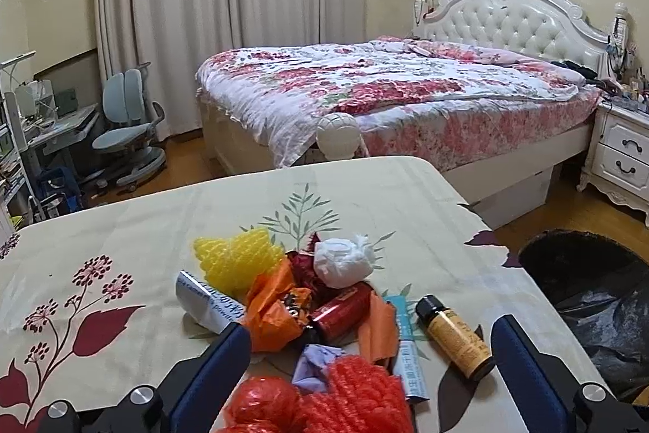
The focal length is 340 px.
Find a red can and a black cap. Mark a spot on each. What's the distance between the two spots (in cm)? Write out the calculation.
Red can: at (342, 314), depth ≈ 23.0 cm
Black cap: at (428, 306), depth ≈ 23.8 cm
Gap across the image ≈ 6.1 cm
Depth gap = 23.8 - 23.0 = 0.8 cm
Distance = √(gap across the image² + depth gap²) = √(6.1² + 0.8²) = 6.2 cm
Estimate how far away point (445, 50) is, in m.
1.791
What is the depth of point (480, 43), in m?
2.241
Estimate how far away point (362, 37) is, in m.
3.062
